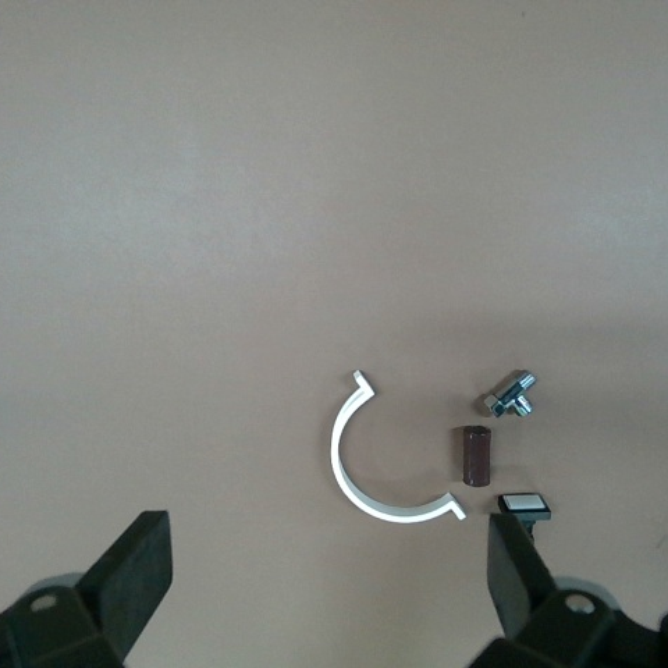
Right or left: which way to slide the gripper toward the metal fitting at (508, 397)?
right
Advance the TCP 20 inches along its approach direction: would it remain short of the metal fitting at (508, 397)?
no
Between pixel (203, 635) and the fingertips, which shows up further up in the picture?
the fingertips
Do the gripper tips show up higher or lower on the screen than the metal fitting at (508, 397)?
lower
